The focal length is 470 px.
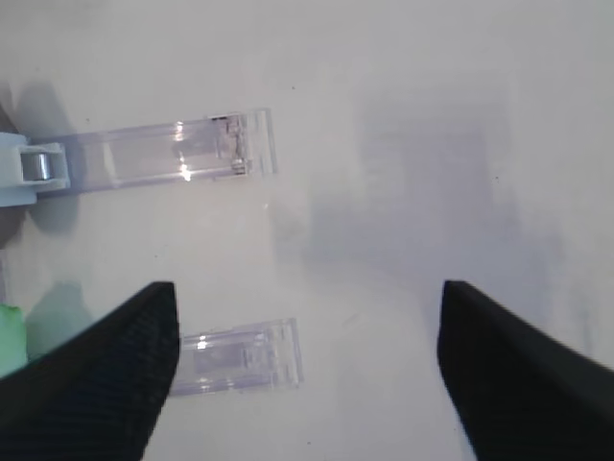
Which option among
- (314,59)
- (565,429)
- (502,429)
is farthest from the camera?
(314,59)

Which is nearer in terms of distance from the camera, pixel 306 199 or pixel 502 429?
pixel 502 429

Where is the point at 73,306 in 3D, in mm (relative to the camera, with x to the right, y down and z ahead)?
(-139, 54, 279)

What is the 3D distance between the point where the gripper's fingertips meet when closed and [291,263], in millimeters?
156

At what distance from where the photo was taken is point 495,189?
27.6cm

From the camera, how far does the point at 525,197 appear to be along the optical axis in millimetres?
277

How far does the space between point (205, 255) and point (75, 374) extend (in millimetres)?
203

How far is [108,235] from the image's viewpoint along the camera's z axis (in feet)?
0.907

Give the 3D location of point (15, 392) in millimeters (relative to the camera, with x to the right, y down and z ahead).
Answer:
(-44, 26, 70)

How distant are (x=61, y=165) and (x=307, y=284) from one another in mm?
156

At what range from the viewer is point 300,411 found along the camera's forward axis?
0.282 m

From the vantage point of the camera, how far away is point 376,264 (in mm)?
278

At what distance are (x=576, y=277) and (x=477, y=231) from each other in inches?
2.54

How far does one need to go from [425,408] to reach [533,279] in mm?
100

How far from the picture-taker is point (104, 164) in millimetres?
274

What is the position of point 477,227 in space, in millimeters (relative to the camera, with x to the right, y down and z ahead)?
(99, 7, 277)

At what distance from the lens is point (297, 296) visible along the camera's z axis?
0.279 m

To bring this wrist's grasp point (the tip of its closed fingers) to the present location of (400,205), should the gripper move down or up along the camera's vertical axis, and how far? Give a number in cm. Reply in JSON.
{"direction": "up", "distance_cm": 3.1}

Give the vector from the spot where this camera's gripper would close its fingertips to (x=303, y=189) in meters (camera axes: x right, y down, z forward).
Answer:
(-0.003, -0.040, 0.153)

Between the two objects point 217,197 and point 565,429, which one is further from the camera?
point 217,197

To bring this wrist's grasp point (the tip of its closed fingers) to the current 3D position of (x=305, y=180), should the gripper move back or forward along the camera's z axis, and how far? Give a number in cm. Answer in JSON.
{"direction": "forward", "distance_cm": 15.3}

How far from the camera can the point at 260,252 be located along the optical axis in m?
0.277

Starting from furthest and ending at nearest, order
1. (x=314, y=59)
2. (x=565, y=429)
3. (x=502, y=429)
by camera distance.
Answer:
1. (x=314, y=59)
2. (x=502, y=429)
3. (x=565, y=429)

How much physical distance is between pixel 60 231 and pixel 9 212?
0.036 metres

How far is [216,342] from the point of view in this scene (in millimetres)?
280

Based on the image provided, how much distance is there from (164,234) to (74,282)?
6.0 cm
